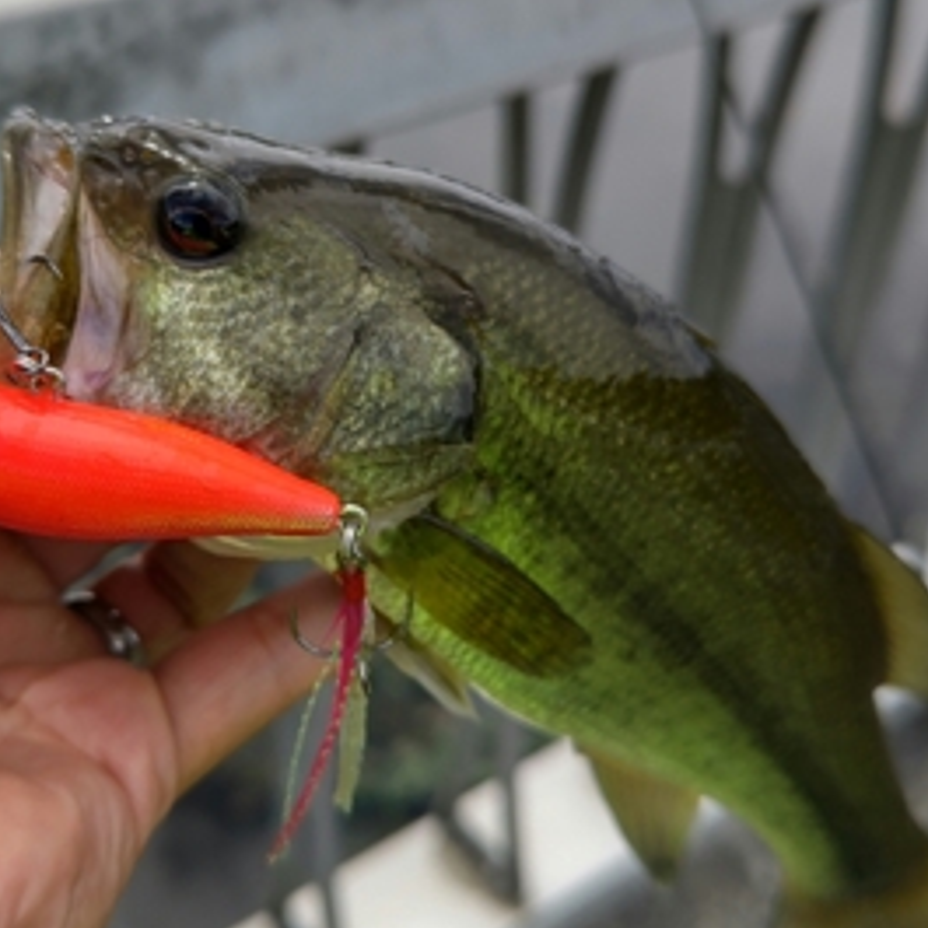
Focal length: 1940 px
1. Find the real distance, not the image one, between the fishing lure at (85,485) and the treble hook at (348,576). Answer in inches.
1.6 in.
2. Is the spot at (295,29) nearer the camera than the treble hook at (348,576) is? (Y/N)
N.
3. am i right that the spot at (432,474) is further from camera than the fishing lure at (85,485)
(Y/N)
Y.
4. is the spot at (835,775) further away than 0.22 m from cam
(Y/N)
Y.
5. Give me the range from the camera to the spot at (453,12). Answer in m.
0.320 m.
